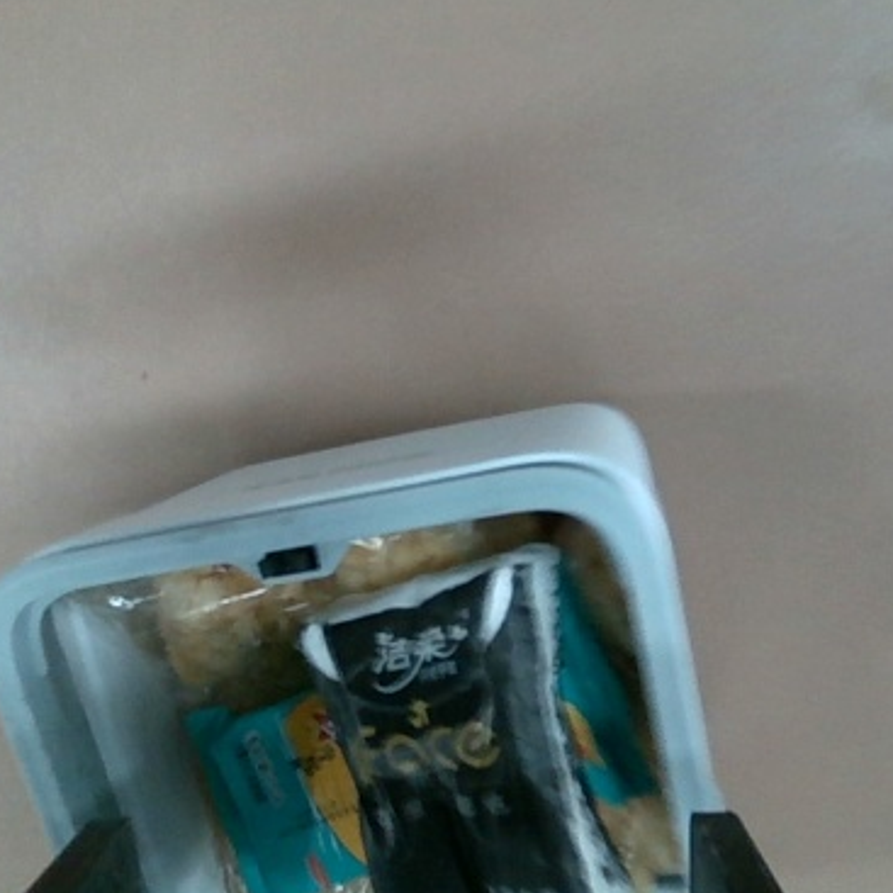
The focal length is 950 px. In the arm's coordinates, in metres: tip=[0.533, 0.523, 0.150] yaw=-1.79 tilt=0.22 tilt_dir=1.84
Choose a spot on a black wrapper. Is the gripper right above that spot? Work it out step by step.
Black wrapper: pixel (463, 753)
Where the gripper would land: (454, 744)
Error right in the picture: about 0.001 m
Error up in the picture: about -0.002 m
Picture right, in the arm's axes = (cos(yaw), sin(yaw)) = (cos(-1.79), sin(-1.79)) = (-0.217, -0.976)
Picture up, in the arm's axes = (-sin(yaw), cos(yaw)) = (0.976, -0.217)
Move = error right * picture right + error up * picture up = 0.001 * (-0.217, -0.976) + (-0.002) * (0.976, -0.217) = (-0.002, -0.001) m
New position = tip + move = (0.533, 0.523) + (-0.002, -0.001) = (0.531, 0.522) m
Length of the move = sqrt((-0.002)^2 + (-0.001)^2) = 0.002 m
Lined up (within 0.02 m)? 0.002 < 0.02, so yes
